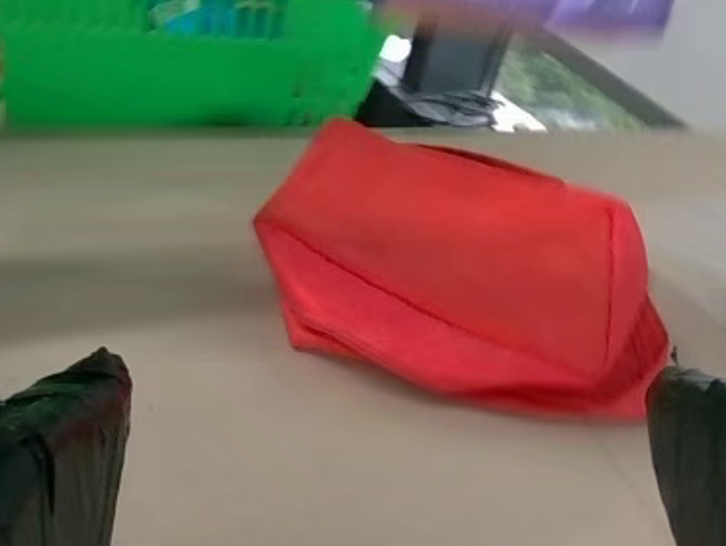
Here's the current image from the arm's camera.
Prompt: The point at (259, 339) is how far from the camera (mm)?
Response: 374 mm

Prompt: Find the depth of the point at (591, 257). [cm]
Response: 47.4 cm

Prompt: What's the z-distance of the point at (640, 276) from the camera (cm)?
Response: 46.5 cm

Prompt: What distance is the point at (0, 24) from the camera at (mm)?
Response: 431 mm

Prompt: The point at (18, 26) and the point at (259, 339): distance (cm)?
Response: 23.4 cm

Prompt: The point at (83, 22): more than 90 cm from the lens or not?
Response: no

